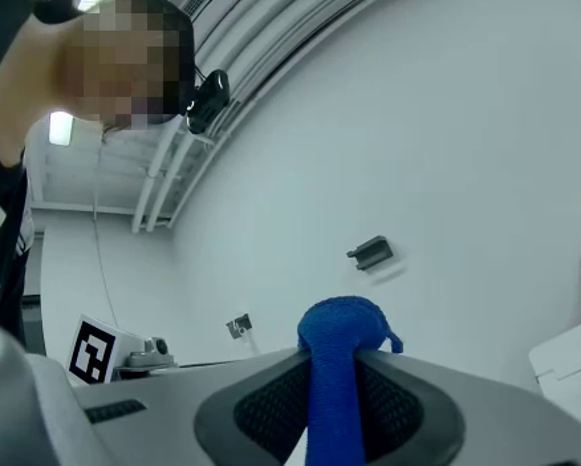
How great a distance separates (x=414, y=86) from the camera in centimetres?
75.7

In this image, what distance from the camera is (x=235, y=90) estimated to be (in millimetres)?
1448

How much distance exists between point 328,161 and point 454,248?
774 millimetres

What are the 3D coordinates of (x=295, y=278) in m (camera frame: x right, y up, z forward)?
(0.023, -0.265, 1.170)

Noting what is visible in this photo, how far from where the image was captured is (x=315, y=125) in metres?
1.15

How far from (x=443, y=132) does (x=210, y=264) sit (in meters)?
1.99

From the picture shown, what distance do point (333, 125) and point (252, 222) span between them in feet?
2.74

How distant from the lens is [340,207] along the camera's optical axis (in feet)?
3.27

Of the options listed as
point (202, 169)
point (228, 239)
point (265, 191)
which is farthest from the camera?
point (202, 169)

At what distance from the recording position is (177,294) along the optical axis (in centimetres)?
228.4

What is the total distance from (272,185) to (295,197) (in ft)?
0.75

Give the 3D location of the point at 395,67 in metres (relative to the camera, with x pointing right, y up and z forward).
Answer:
(0.512, 0.921, 0.823)

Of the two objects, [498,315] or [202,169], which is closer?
[498,315]

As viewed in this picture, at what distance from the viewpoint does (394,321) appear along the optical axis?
0.77m

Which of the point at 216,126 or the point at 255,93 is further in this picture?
the point at 216,126

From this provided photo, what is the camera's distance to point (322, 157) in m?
1.09

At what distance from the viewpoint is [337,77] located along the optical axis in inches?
42.09
